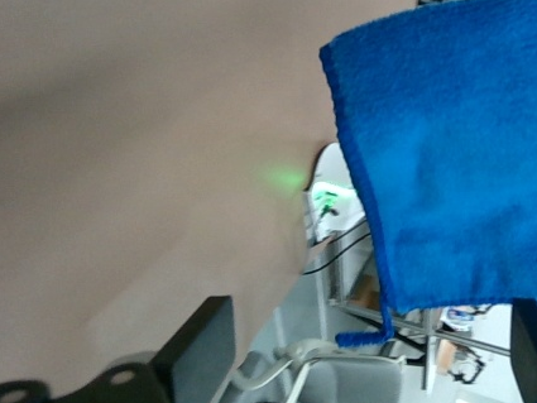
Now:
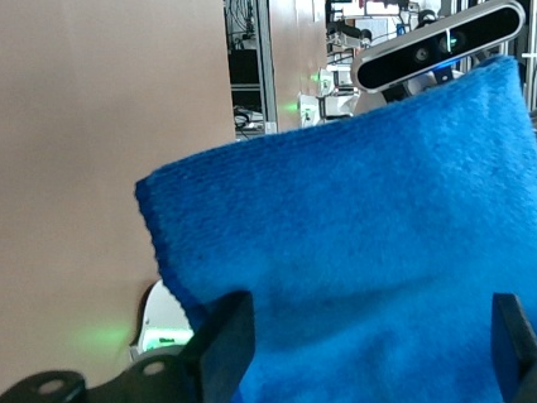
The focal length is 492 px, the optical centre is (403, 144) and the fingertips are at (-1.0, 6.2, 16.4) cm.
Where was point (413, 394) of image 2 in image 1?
[530, 265]
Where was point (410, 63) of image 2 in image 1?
out of view
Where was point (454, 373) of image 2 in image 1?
out of view
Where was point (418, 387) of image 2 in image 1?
[535, 260]
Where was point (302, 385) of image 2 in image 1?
[433, 236]
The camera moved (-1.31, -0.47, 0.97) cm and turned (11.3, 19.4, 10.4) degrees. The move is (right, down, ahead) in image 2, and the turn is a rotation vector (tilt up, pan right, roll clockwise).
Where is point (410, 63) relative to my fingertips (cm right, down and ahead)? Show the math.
Match in image 1: out of view, so can't triangulate
Depth by eye ~ 31.9 cm
Right of the camera = (x - centre x) * depth / focal length = (410 - 403) * 31.9 / 492 = 0.5 cm
Down from the camera = (y - centre y) * depth / focal length = (63 - 144) * 31.9 / 492 = -5.3 cm
Offset = (right, down, depth) - fingertips = (0.5, -5.3, 31.9) - (-1.0, 6.2, 16.4) = (1.5, -11.5, 15.5) cm
Would closing now pinch that exact spot? no
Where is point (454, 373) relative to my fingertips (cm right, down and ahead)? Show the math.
Match in image 1: out of view, so can't triangulate
Depth by eye ~ 17.0 cm
Right of the camera = (x - centre x) * depth / focal length = (454 - 403) * 17.0 / 492 = 1.8 cm
Down from the camera = (y - centre y) * depth / focal length = (373 - 144) * 17.0 / 492 = 7.9 cm
Offset = (right, down, depth) - fingertips = (1.8, 7.9, 17.0) - (-1.0, 6.2, 16.4) = (2.8, 1.7, 0.6) cm
Would closing now pinch that exact spot? no
